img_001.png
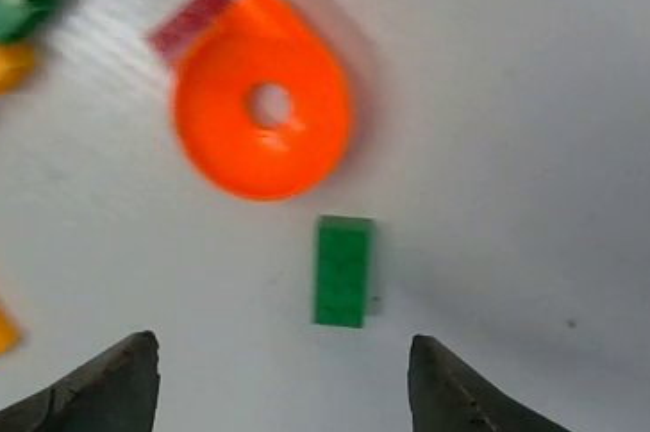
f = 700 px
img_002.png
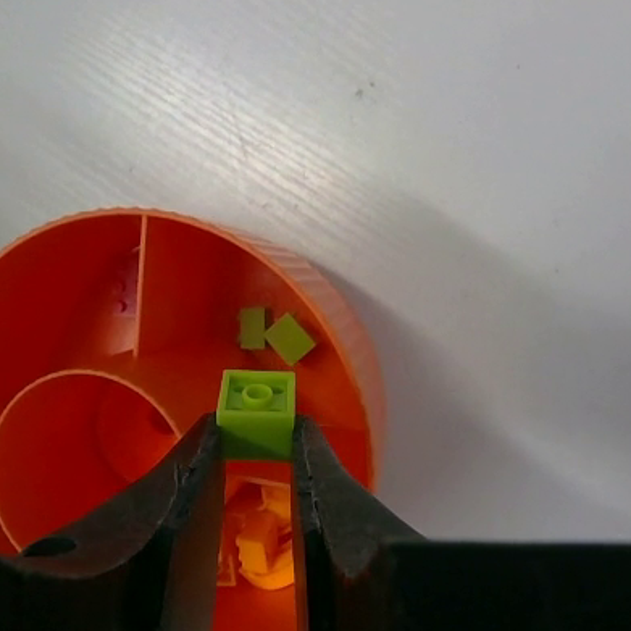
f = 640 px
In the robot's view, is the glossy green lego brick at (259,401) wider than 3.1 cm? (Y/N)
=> N.
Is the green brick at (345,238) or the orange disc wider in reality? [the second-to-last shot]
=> orange disc
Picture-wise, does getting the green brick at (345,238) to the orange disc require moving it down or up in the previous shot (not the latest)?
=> up
